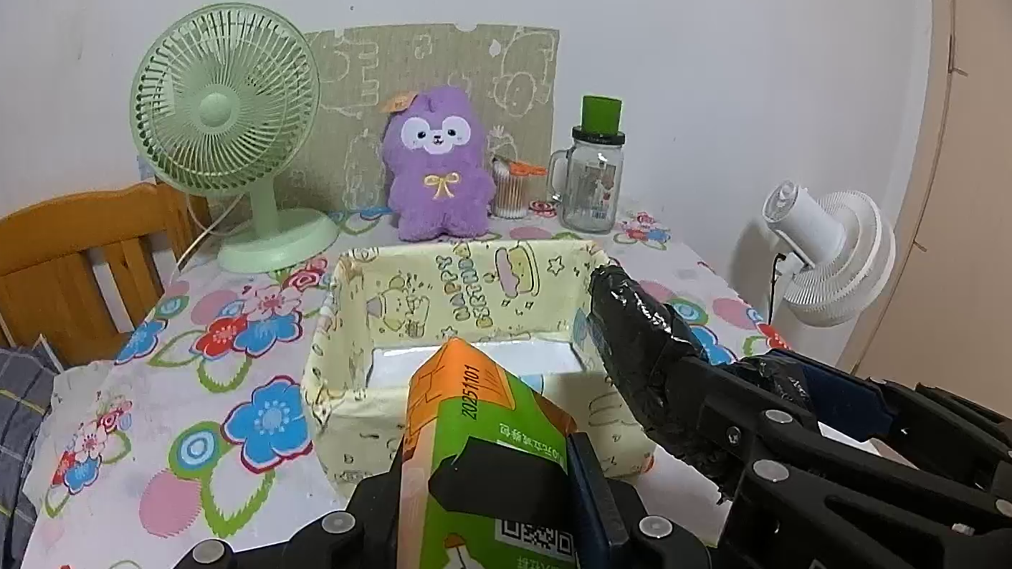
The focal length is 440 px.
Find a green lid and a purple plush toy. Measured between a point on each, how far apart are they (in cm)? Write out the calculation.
Green lid: at (601, 112), depth ≈ 50.3 cm
Purple plush toy: at (442, 189), depth ≈ 52.7 cm
Difference across the image ≈ 22.6 cm
Depth difference = 52.7 - 50.3 = 2.4 cm
Distance = sqrt(difference across the image^2 + depth difference^2) = sqrt(22.6^2 + 2.4^2) = 22.7 cm
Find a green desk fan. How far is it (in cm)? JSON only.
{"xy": [227, 89], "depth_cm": 32.5}
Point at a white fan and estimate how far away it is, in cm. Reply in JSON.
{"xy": [840, 238], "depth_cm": 60.9}
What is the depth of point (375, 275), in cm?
31.6
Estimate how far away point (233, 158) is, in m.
0.37
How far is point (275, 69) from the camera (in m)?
0.34
